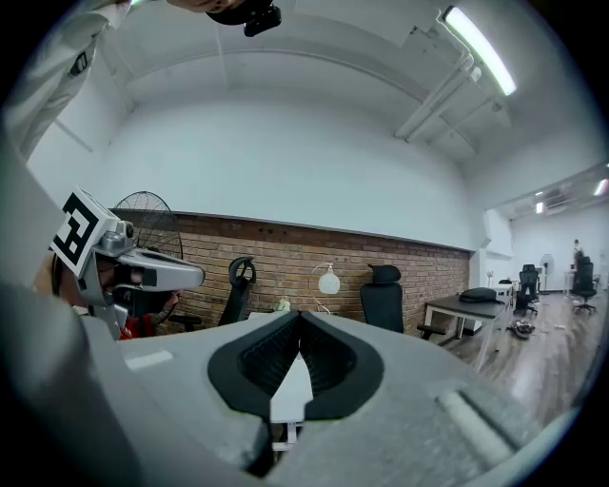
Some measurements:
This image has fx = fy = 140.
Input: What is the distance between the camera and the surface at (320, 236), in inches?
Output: about 46.3 inches
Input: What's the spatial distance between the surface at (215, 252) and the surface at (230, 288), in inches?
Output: about 12.1 inches
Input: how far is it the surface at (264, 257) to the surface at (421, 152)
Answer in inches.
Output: about 92.5 inches
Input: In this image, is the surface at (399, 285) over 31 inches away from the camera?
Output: yes
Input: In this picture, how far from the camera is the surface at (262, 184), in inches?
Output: about 40.5 inches
